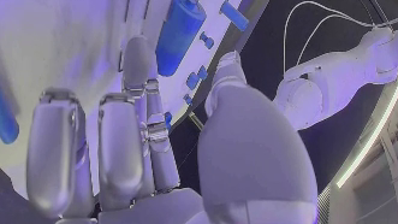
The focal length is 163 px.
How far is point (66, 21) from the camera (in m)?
0.078
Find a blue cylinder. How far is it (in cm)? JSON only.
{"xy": [177, 32], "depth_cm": 13.5}
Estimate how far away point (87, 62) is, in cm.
10.7
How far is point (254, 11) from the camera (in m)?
0.470
